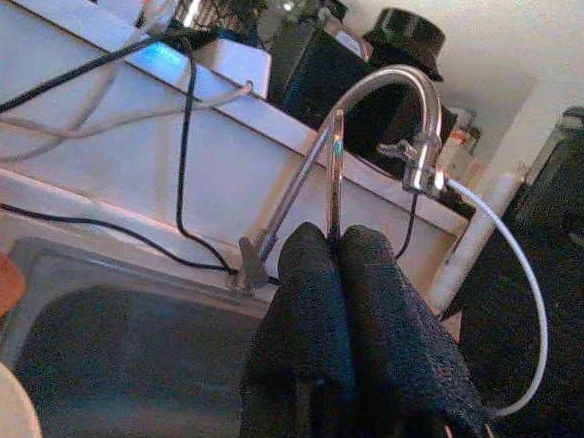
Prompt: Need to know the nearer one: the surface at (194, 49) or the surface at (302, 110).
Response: the surface at (194, 49)

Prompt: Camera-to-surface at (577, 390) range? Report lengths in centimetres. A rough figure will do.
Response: 45cm

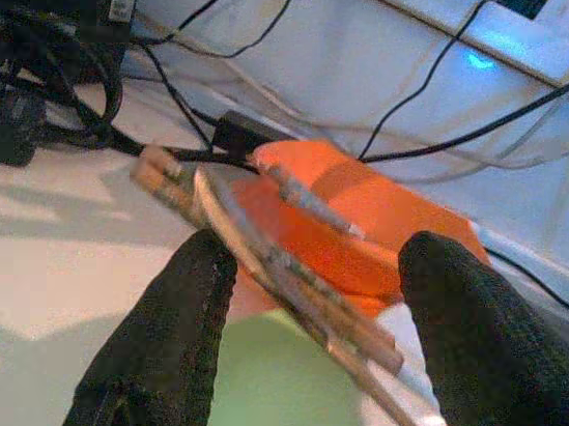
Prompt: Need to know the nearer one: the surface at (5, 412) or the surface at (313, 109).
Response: the surface at (5, 412)

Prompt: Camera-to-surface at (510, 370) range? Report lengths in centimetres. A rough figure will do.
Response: 6cm

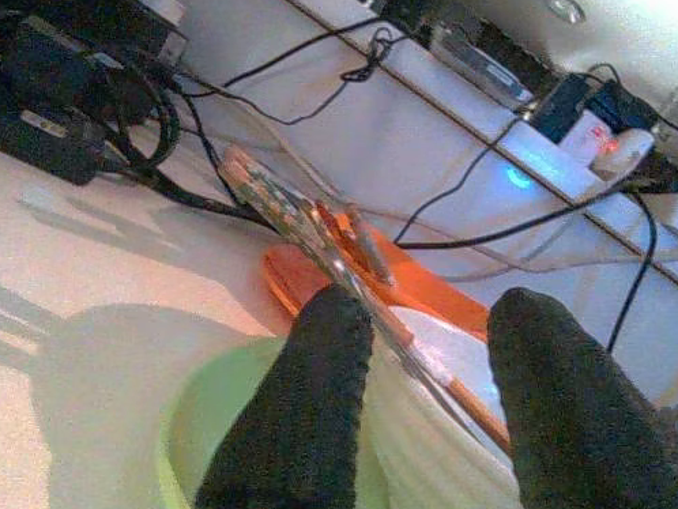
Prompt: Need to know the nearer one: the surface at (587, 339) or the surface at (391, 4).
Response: the surface at (587, 339)

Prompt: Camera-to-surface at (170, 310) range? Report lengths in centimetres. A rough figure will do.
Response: 28cm

